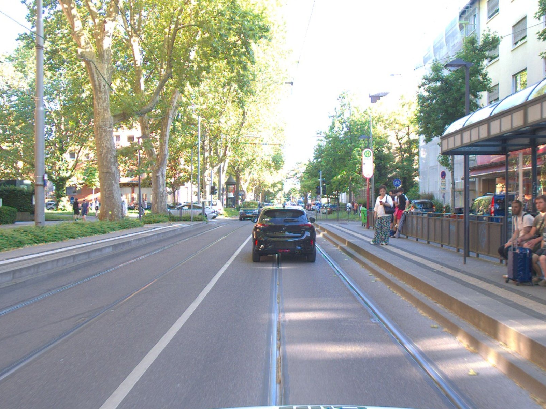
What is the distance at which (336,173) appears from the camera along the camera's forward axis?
243 feet

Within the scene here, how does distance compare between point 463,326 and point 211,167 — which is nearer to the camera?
point 463,326

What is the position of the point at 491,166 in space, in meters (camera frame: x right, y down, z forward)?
(13.59, -2.28, 33.76)

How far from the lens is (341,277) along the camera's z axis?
38.0 feet

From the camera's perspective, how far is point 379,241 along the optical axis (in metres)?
16.3

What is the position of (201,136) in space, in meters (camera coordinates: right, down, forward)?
(-7.94, -7.24, 61.72)

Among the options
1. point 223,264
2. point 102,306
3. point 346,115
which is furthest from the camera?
point 346,115

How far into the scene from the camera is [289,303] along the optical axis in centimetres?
860

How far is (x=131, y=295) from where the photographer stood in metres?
9.70

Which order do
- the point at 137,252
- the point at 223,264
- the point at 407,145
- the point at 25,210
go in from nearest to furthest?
the point at 223,264 < the point at 137,252 < the point at 25,210 < the point at 407,145

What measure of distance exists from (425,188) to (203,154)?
25.3 m

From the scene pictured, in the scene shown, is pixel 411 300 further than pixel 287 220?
No

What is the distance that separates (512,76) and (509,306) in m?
29.8

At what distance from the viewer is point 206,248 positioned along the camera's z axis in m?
19.2

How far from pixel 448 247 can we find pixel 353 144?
49.0 m

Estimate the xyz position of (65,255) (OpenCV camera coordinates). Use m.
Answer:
(-4.86, 1.13, 13.12)

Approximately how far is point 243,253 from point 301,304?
8461mm

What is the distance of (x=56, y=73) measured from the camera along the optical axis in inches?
1523

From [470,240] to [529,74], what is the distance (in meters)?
20.9

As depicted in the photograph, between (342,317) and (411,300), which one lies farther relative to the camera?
(411,300)

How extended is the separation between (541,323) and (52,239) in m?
15.7

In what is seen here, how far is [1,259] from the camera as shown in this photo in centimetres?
1237

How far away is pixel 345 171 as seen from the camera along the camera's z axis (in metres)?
73.5
